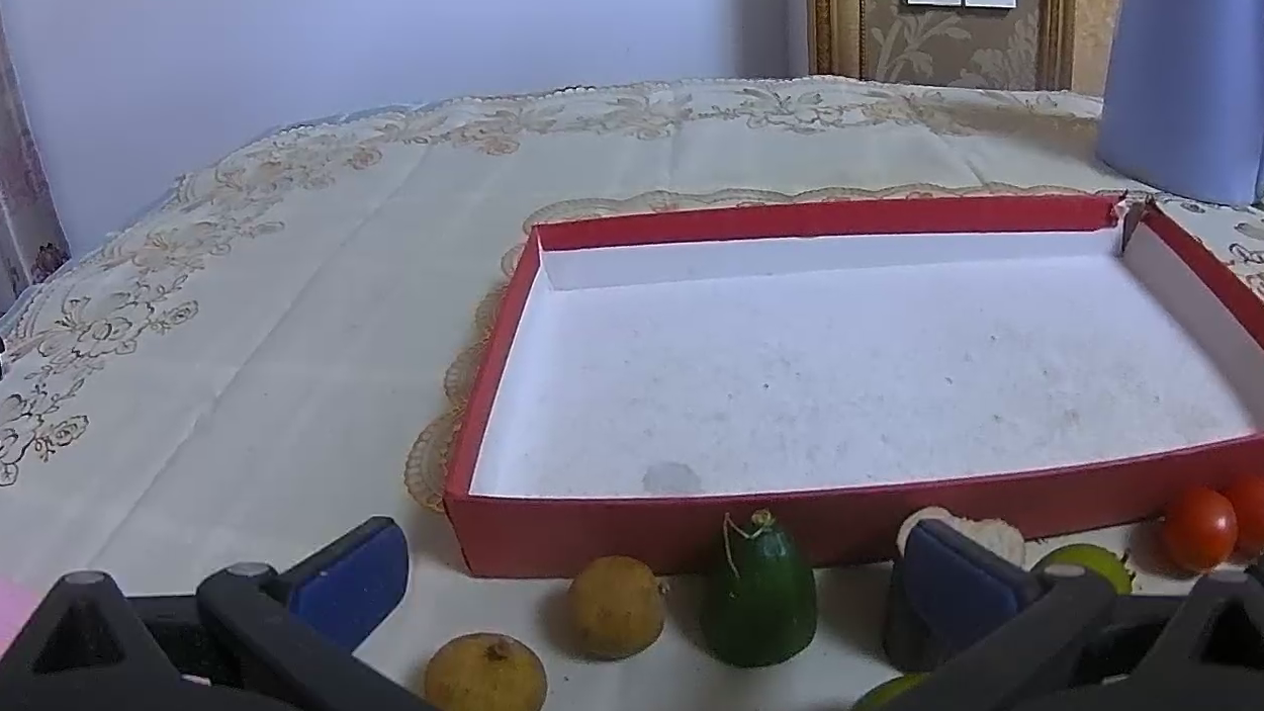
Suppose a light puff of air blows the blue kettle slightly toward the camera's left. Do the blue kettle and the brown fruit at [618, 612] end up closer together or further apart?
closer together
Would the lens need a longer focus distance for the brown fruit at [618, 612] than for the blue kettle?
no
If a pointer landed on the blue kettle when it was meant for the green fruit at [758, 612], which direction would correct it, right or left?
left
